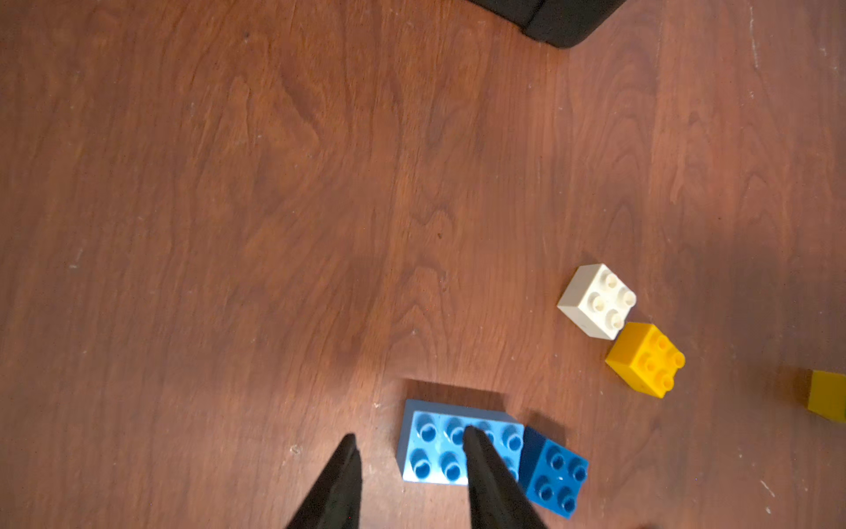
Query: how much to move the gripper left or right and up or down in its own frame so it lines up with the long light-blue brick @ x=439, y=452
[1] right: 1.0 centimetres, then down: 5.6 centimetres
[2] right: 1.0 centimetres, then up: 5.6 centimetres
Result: 1
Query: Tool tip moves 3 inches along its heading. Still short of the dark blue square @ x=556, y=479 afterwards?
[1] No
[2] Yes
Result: 1
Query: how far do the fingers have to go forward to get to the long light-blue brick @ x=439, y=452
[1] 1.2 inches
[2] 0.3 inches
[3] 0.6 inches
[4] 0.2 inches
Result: 1
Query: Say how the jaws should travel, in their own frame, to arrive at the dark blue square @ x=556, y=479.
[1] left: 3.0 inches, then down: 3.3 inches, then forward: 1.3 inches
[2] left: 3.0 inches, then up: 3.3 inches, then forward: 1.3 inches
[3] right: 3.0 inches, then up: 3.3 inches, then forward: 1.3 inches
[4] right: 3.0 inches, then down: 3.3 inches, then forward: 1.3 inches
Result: 4
